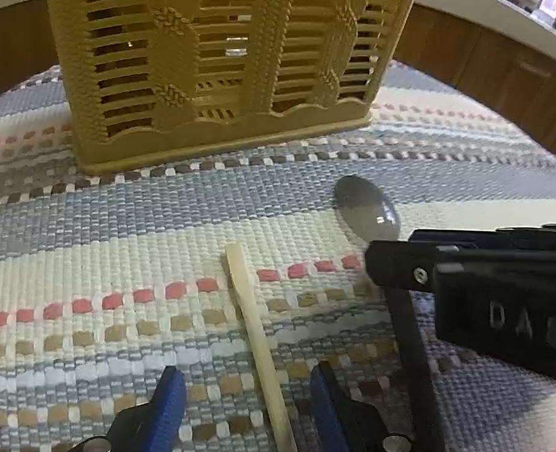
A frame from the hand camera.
Where along the depth axis is the spot at (526, 222), counting from the camera? Answer in centimetres. Approximately 22.3 cm.
What's the camera's distance to the striped woven mat at (4, 269)? Answer in centimetres. That's 13.6 cm.
Camera distance of the tan slotted plastic utensil basket at (213, 16)? Answer in centimetres. Approximately 14.2 cm.
Where along the depth axis is the pale wooden chopstick at (278, 416), counting from the camera? Answer in centimetres. It's roughly 11.8 cm from the lens.
Order the spot at (446, 134) and the spot at (391, 229) by distance to the camera: which is closest? Should be the spot at (391, 229).
